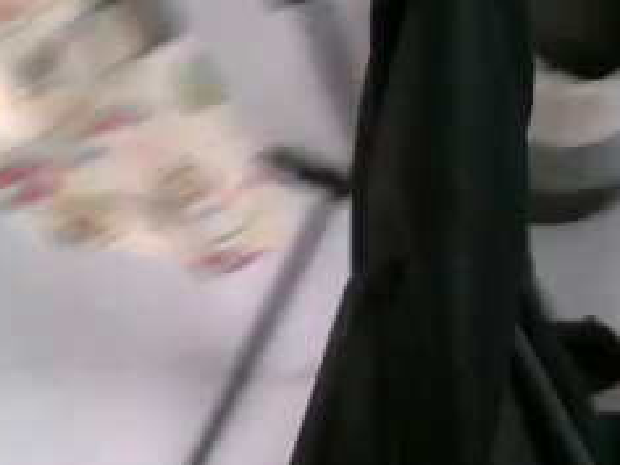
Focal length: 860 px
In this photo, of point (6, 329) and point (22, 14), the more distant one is point (6, 329).
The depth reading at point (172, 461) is 1.21 m.
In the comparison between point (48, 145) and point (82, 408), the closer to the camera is point (48, 145).
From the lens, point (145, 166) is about 0.62 m away.
